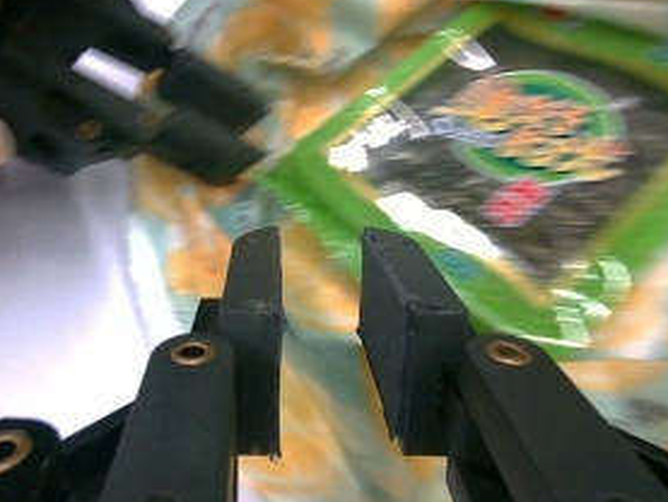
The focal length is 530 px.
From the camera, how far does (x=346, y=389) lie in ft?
0.461

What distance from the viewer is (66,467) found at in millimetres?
58

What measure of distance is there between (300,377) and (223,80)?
0.112 metres

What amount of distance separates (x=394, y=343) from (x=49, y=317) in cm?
14.6

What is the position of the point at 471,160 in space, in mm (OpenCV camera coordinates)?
(44, -30, 176)

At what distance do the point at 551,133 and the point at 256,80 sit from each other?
0.109 metres

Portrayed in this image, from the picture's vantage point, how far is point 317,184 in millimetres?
175

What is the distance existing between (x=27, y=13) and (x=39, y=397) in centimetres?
12.2

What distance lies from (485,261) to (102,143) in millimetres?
119

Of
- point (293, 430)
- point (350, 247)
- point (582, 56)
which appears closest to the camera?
point (293, 430)

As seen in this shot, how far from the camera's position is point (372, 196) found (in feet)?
0.561

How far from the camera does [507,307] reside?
14.7 centimetres

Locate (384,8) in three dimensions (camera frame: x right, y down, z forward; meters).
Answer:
(0.019, -0.091, 0.196)

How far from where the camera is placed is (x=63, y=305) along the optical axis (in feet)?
0.593

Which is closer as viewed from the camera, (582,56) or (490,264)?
(490,264)

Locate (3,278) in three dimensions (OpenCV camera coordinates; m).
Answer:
(-0.127, 0.011, 0.189)

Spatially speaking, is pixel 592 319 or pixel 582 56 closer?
pixel 592 319

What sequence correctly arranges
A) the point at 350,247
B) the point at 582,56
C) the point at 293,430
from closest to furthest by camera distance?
the point at 293,430 → the point at 350,247 → the point at 582,56

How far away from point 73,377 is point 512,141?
16.5 centimetres

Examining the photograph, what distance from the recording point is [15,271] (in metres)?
0.190

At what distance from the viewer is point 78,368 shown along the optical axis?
168 mm

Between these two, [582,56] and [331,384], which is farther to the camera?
[582,56]

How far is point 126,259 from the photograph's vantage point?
189 millimetres
